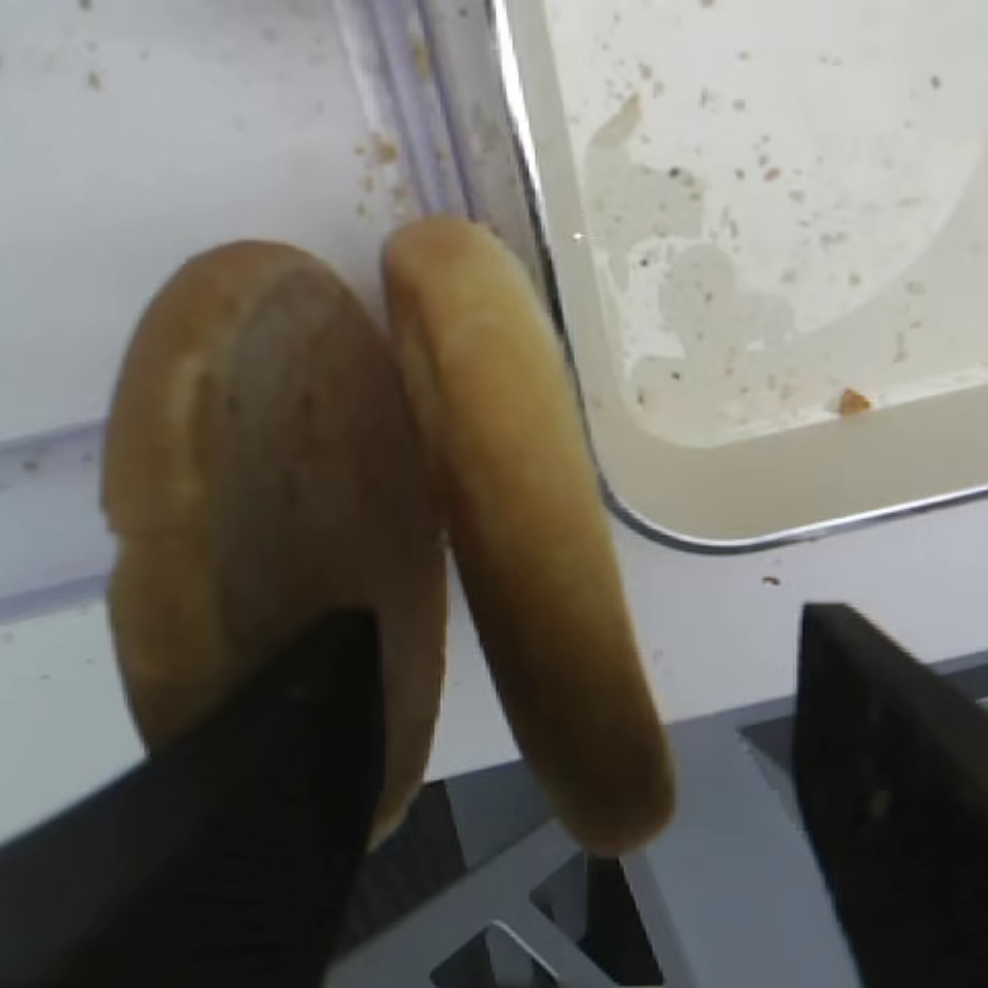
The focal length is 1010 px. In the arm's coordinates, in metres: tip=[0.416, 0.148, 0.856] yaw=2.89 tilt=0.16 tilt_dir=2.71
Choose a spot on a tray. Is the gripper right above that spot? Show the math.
Tray: at (910, 464)
Spot straight below the gripper: (591, 678)
Error right in the picture: about 0.073 m
Error up in the picture: about -0.005 m (measured in the arm's xy plane; from this camera angle, the point appears above the landing spot)
Picture right, in the arm's axes = (cos(yaw), sin(yaw)) = (cos(2.89), sin(2.89)) = (-0.969, 0.249)
Picture up, in the arm's axes = (-sin(yaw), cos(yaw)) = (-0.249, -0.969)
Move = error right * picture right + error up * picture up = 0.073 * (-0.969, 0.249) + (-0.005) * (-0.249, -0.969) = (-0.069, 0.023) m
Target = tip + move = (0.416, 0.148) + (-0.069, 0.023) = (0.347, 0.171) m
Distance to move = sqrt((-0.069)^2 + 0.023^2) = 0.073 m
Lined up (within 0.02 m)? 0.073 >= 0.02, so no
